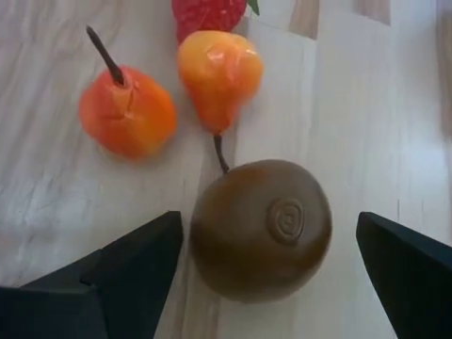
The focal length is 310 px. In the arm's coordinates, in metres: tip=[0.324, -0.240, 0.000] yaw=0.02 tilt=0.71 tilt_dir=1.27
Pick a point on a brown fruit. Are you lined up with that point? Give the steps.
Brown fruit: at (260, 229)
Going straight down, the gripper lands at: (274, 225)
Error right in the image ≈ -0.011 m
Error up in the image ≈ -0.004 m
Image right, in the arm's axes = (cos(yaw), sin(yaw)) = (cos(0.02), sin(0.02)) = (1.000, 0.020)
Image up, in the arm's axes = (-sin(yaw), cos(yaw)) = (-0.020, 1.000)
Move = error right · image right + error up · image up = -0.011 · (1.000, 0.020) + (-0.004) · (-0.020, 1.000) = (-0.011, -0.004) m
Goal = tip + move = (0.324, -0.240) + (-0.011, -0.004) = (0.313, -0.244) m
Length of the move = √((-0.011)² + (-0.004)²) = 0.012 m
Lined up (within 0.02 m)? 0.012 < 0.02, so yes
